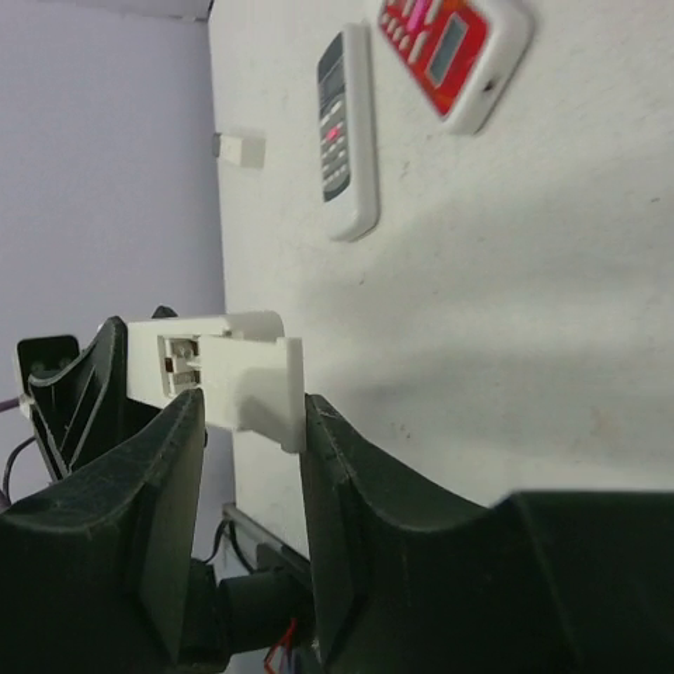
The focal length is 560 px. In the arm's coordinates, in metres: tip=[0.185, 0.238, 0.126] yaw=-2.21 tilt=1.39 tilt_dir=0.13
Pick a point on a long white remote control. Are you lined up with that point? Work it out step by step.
Long white remote control: pixel (343, 69)
Where the gripper would land if lowered vertically: (250, 404)
Error right in the image ≈ -0.194 m (measured parallel to the ground, though from here the point appears right of the landing spot)
Error up in the image ≈ 0.169 m
Image right, in the arm's axes = (cos(yaw), sin(yaw)) = (cos(-2.21), sin(-2.21)) = (-0.597, -0.803)
Image up, in the arm's axes = (-sin(yaw), cos(yaw)) = (0.803, -0.597)
Move = error right × image right + error up × image up = -0.194 × (-0.597, -0.803) + 0.169 × (0.803, -0.597) = (0.252, 0.055) m
New position = tip + move = (0.185, 0.238) + (0.252, 0.055) = (0.437, 0.293) m
Length of the move = √(0.252² + 0.055²) = 0.258 m
Lined up (within 0.02 m)? 0.258 ≥ 0.02, so no
